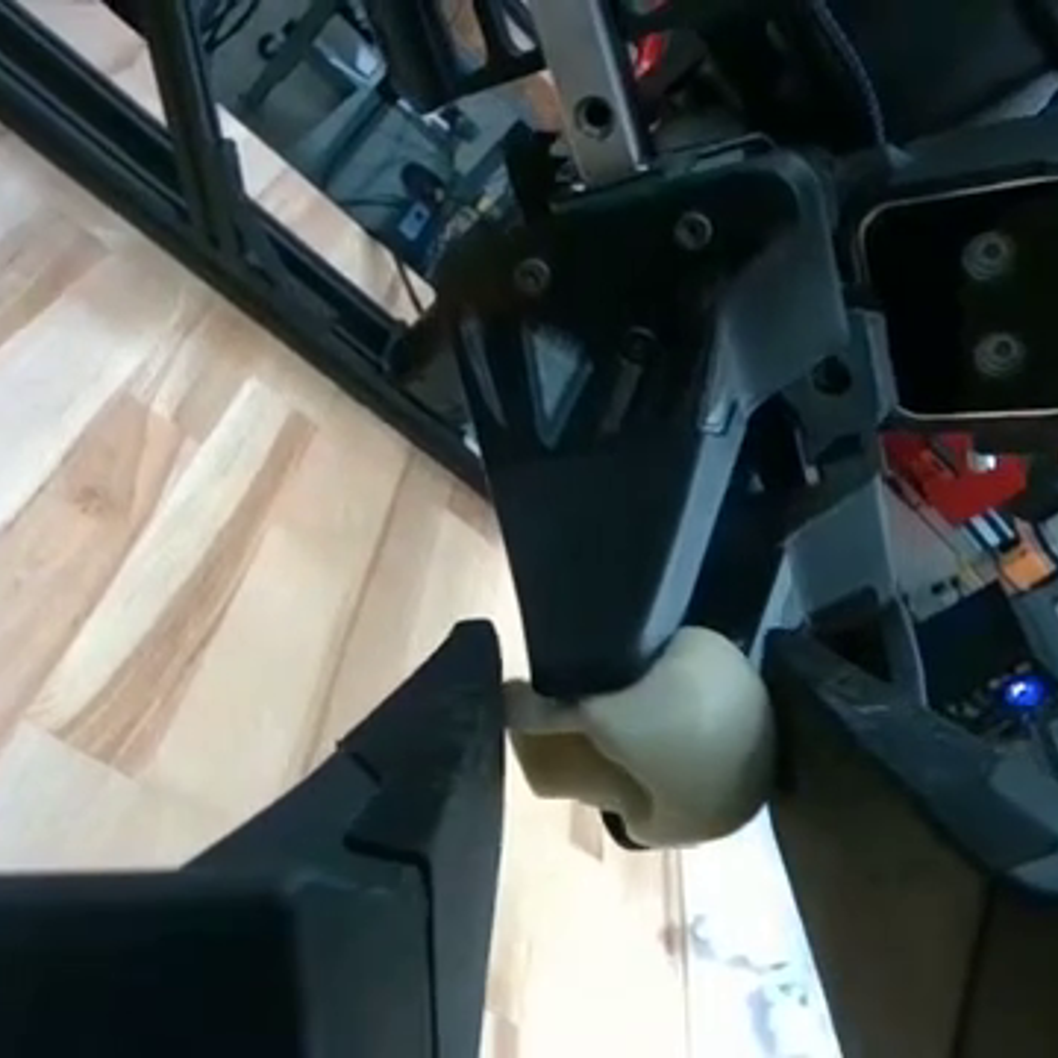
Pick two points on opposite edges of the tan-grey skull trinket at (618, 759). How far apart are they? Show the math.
Physical size ≈ 2.7 cm
Endpoints: (532, 787), (770, 711)
Apparent size = √((770 − 532)² + (787 − 711)²) = 250 px
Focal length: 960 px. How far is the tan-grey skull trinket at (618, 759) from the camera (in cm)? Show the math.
Distance = focal length × physical size / apparent size = 960 × 2.7 / 250 = 10.4 cm
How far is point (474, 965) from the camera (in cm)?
8.0
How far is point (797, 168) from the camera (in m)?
0.13
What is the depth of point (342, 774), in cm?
7.1
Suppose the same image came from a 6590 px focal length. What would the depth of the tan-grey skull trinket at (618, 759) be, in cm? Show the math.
Distance = focal length × physical size / apparent size = 6590 × 2.7 / 250 = 71.2 cm
